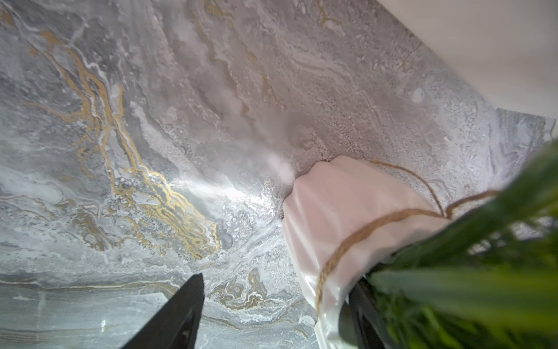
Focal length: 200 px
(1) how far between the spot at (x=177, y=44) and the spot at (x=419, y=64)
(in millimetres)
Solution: About 158 millimetres.
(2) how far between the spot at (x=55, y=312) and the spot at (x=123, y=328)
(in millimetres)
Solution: About 49 millimetres.
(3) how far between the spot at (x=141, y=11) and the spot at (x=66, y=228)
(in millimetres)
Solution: About 133 millimetres.
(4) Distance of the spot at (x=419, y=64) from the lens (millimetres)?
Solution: Depth: 138 millimetres.
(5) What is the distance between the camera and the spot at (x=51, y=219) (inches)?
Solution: Approximately 4.8 inches.
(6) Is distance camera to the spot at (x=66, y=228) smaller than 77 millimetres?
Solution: No.
